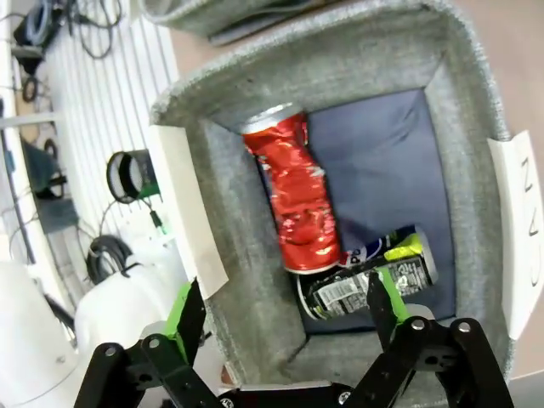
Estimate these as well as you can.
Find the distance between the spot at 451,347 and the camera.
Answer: 8.2 centimetres
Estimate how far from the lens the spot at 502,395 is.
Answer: 5.7 centimetres
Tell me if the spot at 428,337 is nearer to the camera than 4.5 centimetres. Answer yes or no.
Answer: No
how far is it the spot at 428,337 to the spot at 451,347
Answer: 0.9 centimetres
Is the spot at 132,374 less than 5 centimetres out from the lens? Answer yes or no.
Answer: No
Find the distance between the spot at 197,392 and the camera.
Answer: 7.4 centimetres
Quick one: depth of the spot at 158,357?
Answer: 8.8 centimetres
